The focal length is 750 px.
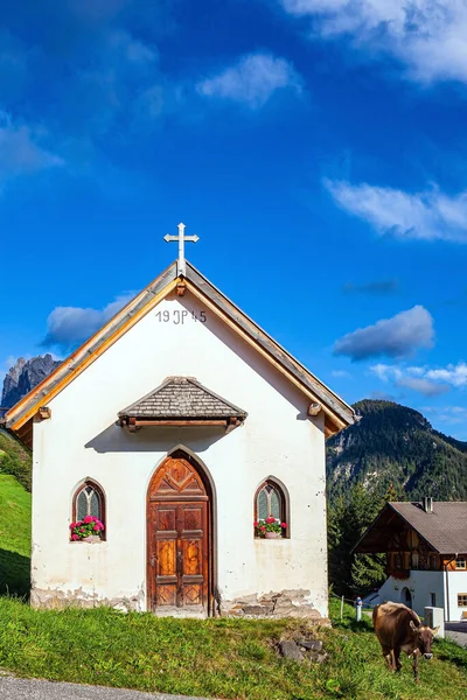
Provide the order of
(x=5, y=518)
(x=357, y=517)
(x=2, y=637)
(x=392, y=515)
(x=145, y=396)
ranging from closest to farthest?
1. (x=2, y=637)
2. (x=145, y=396)
3. (x=5, y=518)
4. (x=392, y=515)
5. (x=357, y=517)

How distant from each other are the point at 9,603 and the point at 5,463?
31.4 metres

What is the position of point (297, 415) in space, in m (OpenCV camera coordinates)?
(1.33, 1.38, 15.65)

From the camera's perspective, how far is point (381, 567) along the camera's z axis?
185 feet

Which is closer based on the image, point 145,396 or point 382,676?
point 382,676

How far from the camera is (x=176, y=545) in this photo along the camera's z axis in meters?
15.1

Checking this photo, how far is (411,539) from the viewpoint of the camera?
46.7 meters

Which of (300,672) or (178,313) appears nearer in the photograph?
(300,672)

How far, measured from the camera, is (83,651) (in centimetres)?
1093

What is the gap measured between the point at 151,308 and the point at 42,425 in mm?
3248

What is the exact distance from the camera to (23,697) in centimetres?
873

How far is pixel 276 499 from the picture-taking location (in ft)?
51.0

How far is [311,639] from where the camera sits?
13492 millimetres

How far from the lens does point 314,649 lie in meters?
13.2

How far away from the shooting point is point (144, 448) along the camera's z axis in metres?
15.1

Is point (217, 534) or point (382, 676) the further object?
point (217, 534)

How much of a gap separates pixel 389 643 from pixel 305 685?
2293 millimetres

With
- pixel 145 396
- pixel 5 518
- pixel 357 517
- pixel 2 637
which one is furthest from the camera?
pixel 357 517

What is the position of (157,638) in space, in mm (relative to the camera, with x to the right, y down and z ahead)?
(-1272, 4808, 12430)

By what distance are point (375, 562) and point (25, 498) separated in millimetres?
30460

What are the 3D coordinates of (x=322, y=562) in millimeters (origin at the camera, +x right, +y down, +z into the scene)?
(1817, 4334, 15195)

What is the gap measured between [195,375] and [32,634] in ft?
20.5

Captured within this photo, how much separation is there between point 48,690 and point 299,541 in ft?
23.2
